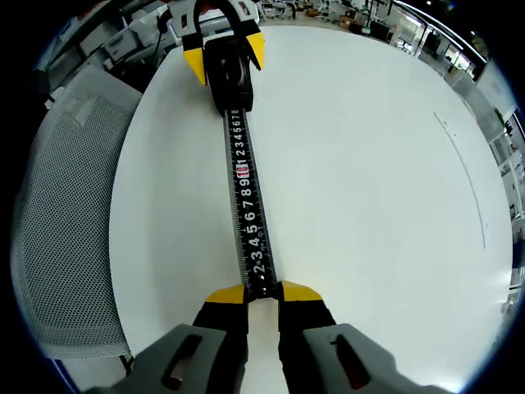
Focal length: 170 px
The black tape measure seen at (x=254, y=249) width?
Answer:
2.4 cm.
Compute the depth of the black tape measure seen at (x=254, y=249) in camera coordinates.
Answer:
12.2 cm.
